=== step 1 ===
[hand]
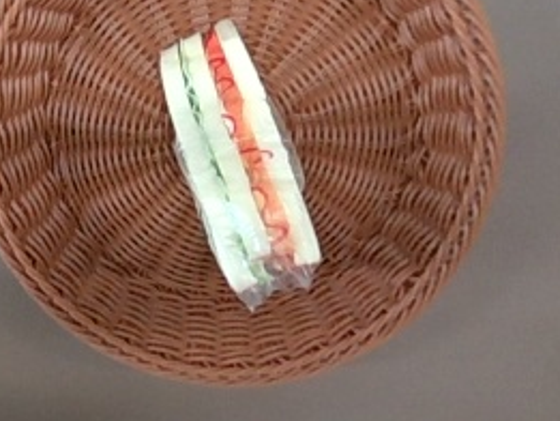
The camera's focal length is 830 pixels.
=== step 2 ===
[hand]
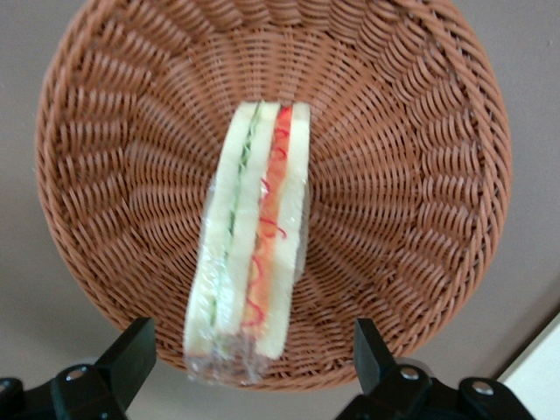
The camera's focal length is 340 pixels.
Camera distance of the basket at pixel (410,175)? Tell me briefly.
Roughly 23.7 centimetres.

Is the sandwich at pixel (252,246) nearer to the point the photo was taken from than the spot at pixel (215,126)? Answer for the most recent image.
yes

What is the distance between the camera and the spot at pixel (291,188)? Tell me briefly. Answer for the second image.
Maybe 18.3 centimetres.

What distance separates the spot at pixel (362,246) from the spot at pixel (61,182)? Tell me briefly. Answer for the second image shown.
Roughly 21.4 centimetres in a straight line.

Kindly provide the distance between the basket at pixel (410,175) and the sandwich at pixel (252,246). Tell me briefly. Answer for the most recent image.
Looks like 13.2 centimetres.

